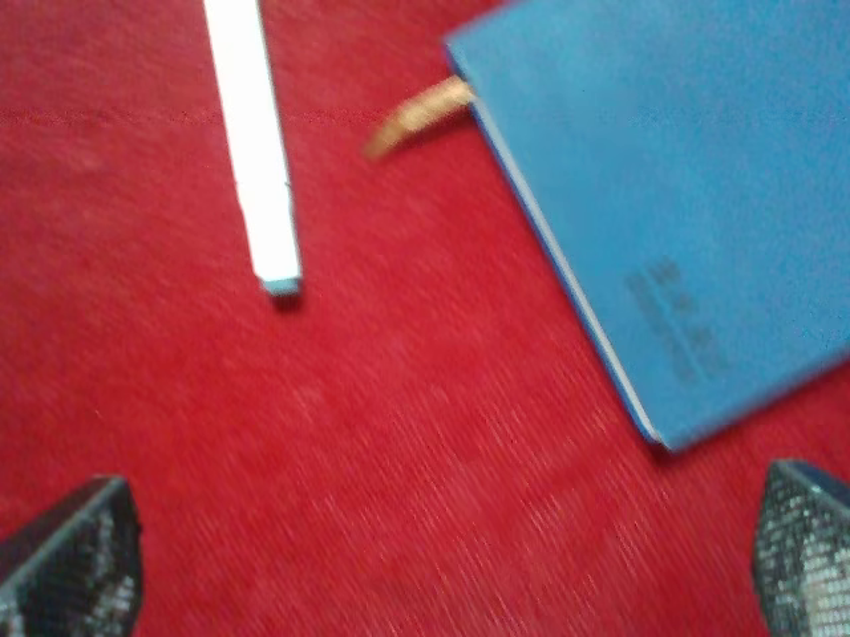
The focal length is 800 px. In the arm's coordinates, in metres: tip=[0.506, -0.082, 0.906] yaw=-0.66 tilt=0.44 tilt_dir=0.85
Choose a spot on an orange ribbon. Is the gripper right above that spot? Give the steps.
Orange ribbon: at (419, 112)
Where the gripper would land: (421, 430)
Offset right in the picture ≈ -0.001 m
Offset up in the picture ≈ 0.112 m
Picture right, in the arm's axes = (cos(yaw), sin(yaw)) = (cos(-0.66), sin(-0.66)) = (0.790, -0.613)
Picture up, in the arm's axes = (-sin(yaw), cos(yaw)) = (0.613, 0.790)
Move = offset right · picture right + offset up · picture up = -0.001 · (0.790, -0.613) + 0.112 · (0.613, 0.790) = (0.068, 0.089) m
New position = tip + move = (0.506, -0.082) + (0.068, 0.089) = (0.574, 0.007) m
Length of the move = √(0.068² + 0.089²) = 0.112 m
Lined up (within 0.02 m)? 0.112 ≥ 0.02, so no
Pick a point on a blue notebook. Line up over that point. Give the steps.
Blue notebook: at (664, 174)
Where the gripper would land: (421, 430)
Offset right in the picture ≈ 0.081 m
Offset up in the picture ≈ 0.085 m
Picture right, in the arm's axes = (cos(yaw), sin(yaw)) = (cos(-0.66), sin(-0.66)) = (0.790, -0.613)
Picture up, in the arm's axes = (-sin(yaw), cos(yaw)) = (0.613, 0.790)
Move = offset right · picture right + offset up · picture up = 0.081 · (0.790, -0.613) + 0.085 · (0.613, 0.790) = (0.116, 0.017) m
New position = tip + move = (0.506, -0.082) + (0.116, 0.017) = (0.622, -0.065) m
Length of the move = √(0.116² + 0.017²) = 0.117 m
Lined up before moving (within 0.02 m)? 0.117 ≥ 0.02, so no
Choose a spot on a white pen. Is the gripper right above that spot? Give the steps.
White pen: at (255, 147)
Where the gripper would land: (421, 430)
Offset right in the picture ≈ -0.057 m
Offset up in the picture ≈ 0.098 m
Picture right, in the arm's axes = (cos(yaw), sin(yaw)) = (cos(-0.66), sin(-0.66)) = (0.790, -0.613)
Picture up, in the arm's axes = (-sin(yaw), cos(yaw)) = (0.613, 0.790)
Move = offset right · picture right + offset up · picture up = -0.057 · (0.790, -0.613) + 0.098 · (0.613, 0.790) = (0.015, 0.112) m
New position = tip + move = (0.506, -0.082) + (0.015, 0.112) = (0.521, 0.030) m
Length of the move = √(0.015² + 0.112²) = 0.113 m
Lined up (within 0.02 m)? 0.113 ≥ 0.02, so no
